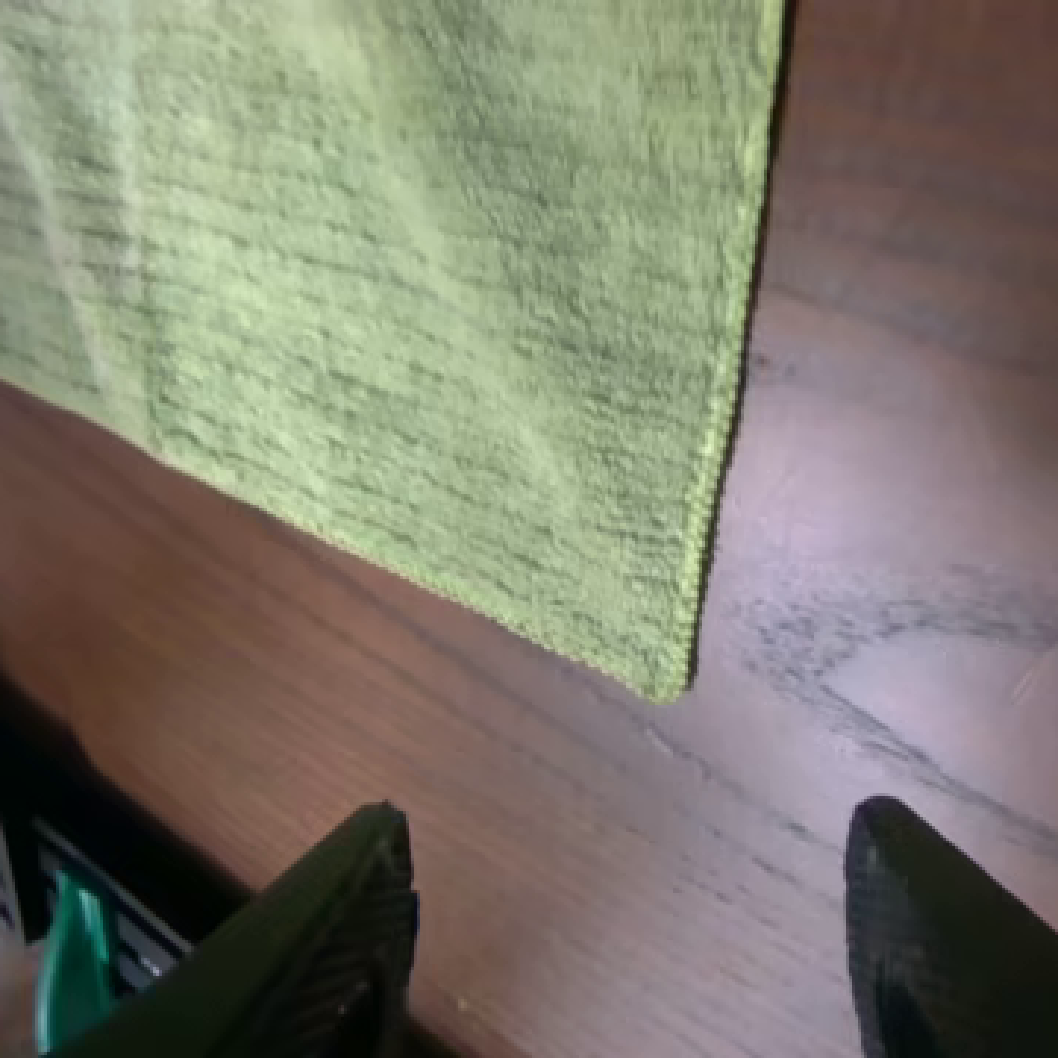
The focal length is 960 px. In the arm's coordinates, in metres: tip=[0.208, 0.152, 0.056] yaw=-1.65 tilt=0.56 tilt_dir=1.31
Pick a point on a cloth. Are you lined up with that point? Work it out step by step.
Cloth: at (336, 236)
Spot straight below the gripper: (856, 619)
Gap right in the image ~ -0.110 m
Gap up in the image ~ 0.056 m
Image right, in the arm's axes = (cos(yaw), sin(yaw)) = (cos(-1.65), sin(-1.65)) = (-0.079, -0.997)
Image up, in the arm's axes = (-sin(yaw), cos(yaw)) = (0.997, -0.079)
Move = gap right * image right + gap up * image up = -0.110 * (-0.079, -0.997) + 0.056 * (0.997, -0.079) = (0.065, 0.105) m
Goal = tip + move = (0.208, 0.152) + (0.065, 0.105) = (0.273, 0.257) m
Length of the move = sqrt(0.065**2 + 0.105**2) = 0.123 m
Lined up (within 0.02 m)? 0.123 >= 0.02, so no
